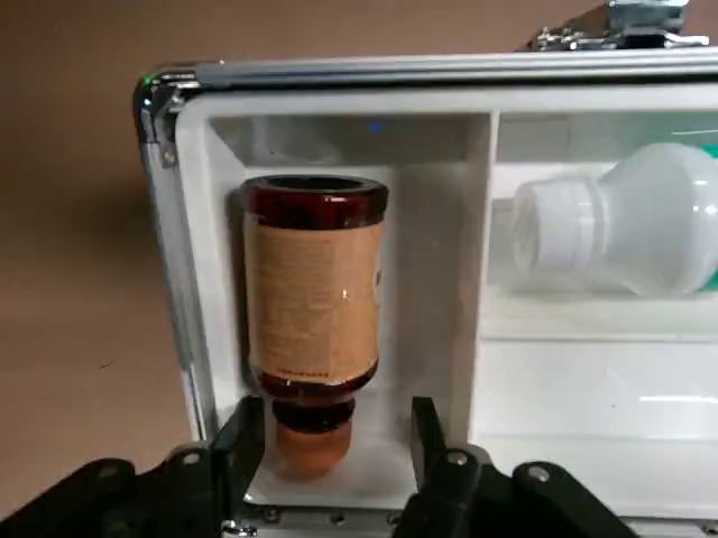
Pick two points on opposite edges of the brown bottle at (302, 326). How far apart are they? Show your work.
Physical span ≈ 4.0 cm
Endpoints: (249, 326), (377, 326)
Apparent span = 377 - 249 = 128 px
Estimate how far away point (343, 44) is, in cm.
21.1
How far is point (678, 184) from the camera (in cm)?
11.3
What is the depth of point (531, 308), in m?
0.164
